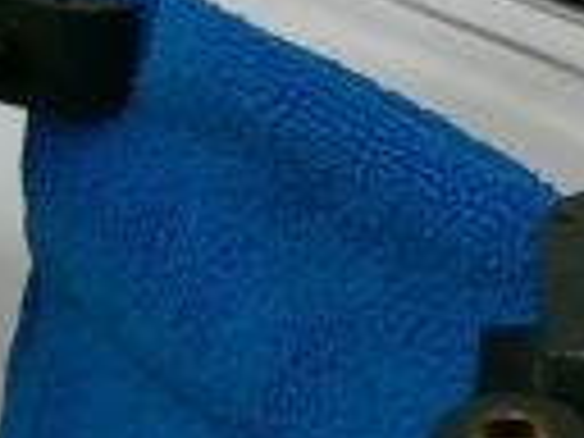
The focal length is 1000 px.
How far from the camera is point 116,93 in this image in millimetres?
192

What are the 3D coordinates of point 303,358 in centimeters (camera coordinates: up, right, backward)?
(-2.3, 0.3, -17.0)

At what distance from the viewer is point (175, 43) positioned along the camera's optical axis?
0.604 ft

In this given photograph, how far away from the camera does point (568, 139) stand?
27.5 cm

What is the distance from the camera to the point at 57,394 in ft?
0.691

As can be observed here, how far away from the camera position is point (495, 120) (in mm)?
294

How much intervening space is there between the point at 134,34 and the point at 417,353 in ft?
0.263

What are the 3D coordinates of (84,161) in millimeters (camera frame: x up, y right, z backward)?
(11, -37, -200)

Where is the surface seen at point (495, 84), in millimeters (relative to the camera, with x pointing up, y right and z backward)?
(42, 63, -306)

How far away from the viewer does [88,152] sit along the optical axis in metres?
0.199

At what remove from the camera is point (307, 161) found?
0.540 feet

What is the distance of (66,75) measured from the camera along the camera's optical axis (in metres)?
0.189

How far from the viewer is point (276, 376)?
174mm

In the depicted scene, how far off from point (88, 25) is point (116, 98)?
15 mm
